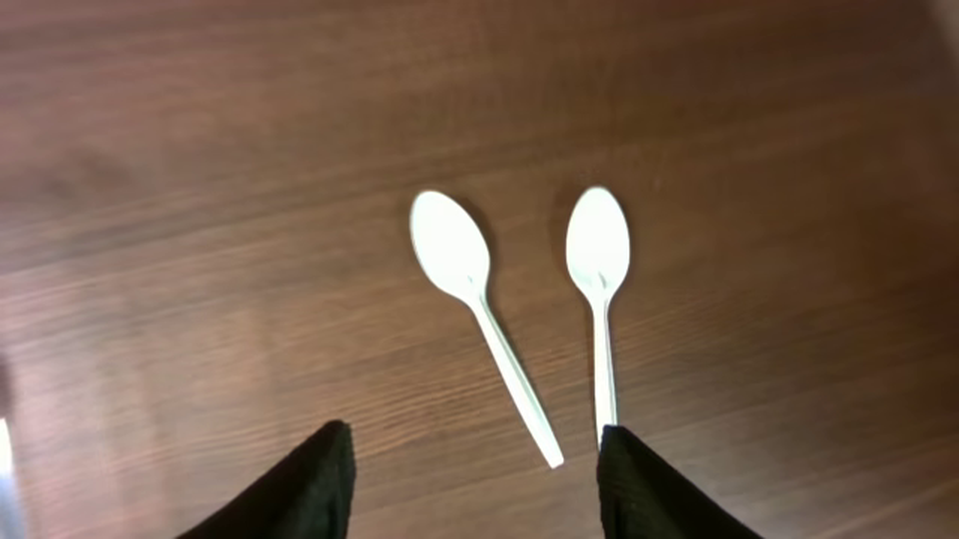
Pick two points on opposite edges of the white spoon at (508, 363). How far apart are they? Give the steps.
True size ≈ 17.0 cm
Endpoints: (423, 192), (559, 464)
Size in pixels = √((559 − 423)² + (464 − 192)²) = 304 px
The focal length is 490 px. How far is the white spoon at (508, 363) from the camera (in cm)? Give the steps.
Distance from the camera = focal length × true size ÷ size in pixels = 490 × 17.0 ÷ 304 = 27.4 cm
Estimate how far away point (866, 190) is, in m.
0.312
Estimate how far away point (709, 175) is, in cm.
30.4
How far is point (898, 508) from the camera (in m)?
0.285
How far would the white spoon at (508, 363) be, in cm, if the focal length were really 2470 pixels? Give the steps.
Distance from the camera = focal length × true size ÷ size in pixels = 2470 × 17.0 ÷ 304 = 138.1 cm
